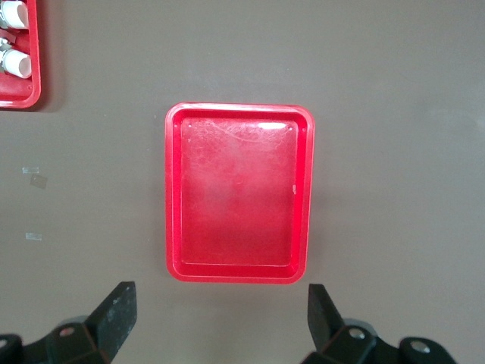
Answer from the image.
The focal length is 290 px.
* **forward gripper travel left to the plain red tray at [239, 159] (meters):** 0.403
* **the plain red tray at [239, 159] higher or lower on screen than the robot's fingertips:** higher
